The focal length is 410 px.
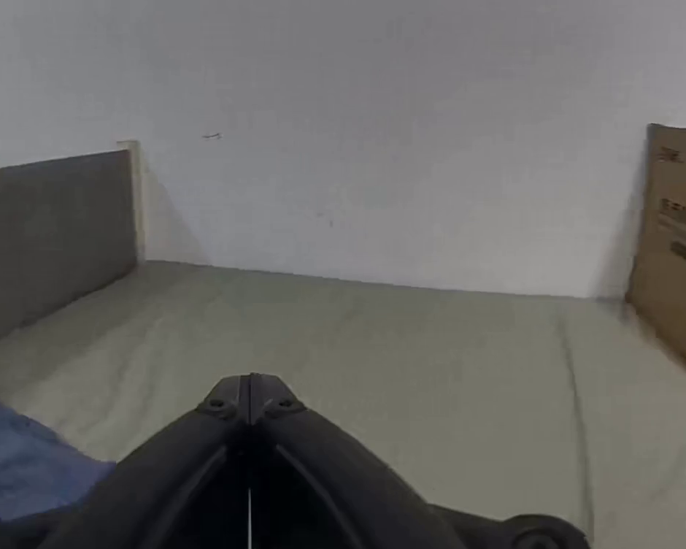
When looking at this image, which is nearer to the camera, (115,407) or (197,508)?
(197,508)

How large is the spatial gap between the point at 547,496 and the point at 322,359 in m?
0.453

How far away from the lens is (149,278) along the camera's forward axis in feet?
3.463

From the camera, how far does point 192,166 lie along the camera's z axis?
3.644ft

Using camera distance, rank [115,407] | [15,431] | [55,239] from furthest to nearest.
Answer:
1. [55,239]
2. [115,407]
3. [15,431]

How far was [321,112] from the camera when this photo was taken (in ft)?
3.350

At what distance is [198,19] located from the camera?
0.957 meters

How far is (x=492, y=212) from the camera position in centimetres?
105.9

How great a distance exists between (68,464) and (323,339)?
52.7cm

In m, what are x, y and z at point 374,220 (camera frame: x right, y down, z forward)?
(0.086, -0.140, 1.104)

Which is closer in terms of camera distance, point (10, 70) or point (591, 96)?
point (591, 96)

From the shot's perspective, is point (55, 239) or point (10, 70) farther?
point (10, 70)

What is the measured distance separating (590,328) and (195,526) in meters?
1.057

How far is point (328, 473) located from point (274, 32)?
1120mm

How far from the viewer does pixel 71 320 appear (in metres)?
0.779

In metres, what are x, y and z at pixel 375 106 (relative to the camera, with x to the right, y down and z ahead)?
(0.095, -0.419, 1.003)

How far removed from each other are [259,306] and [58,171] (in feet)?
1.891

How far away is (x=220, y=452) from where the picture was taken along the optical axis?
81 mm

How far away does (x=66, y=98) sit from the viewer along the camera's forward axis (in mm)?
1074

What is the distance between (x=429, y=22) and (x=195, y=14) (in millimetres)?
649

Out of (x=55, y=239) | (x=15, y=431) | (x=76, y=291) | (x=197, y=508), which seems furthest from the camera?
(x=76, y=291)

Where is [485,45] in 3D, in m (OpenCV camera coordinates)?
(0.388, -0.550, 0.915)

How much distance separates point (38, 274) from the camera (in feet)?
2.458
